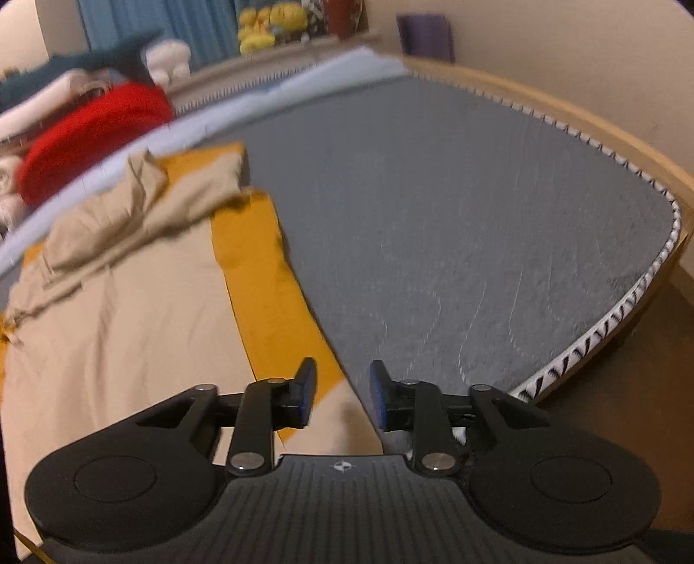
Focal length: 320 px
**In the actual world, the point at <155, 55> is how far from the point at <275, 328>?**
approximately 60.7 in

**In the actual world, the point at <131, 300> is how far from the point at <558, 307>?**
approximately 18.6 in

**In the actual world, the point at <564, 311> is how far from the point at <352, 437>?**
approximately 8.9 in

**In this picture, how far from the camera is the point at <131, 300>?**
approximately 13.4 in

